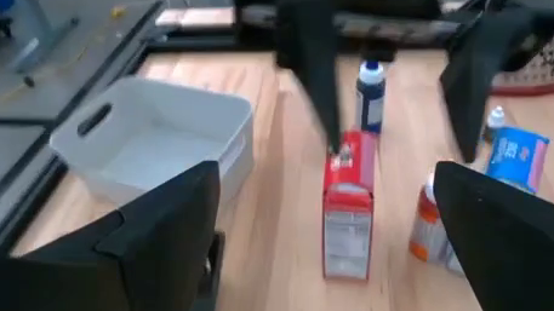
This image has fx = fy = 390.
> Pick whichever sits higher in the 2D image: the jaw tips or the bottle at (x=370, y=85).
the bottle at (x=370, y=85)
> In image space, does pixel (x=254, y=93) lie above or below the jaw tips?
above
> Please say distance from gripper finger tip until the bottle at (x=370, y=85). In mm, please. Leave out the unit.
360
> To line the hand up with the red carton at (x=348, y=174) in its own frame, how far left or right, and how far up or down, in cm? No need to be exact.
3 to the right, then 9 down
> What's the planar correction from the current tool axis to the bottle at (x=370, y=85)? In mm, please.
77 to the right, then 69 down
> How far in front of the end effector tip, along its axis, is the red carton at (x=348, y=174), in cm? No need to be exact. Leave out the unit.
16
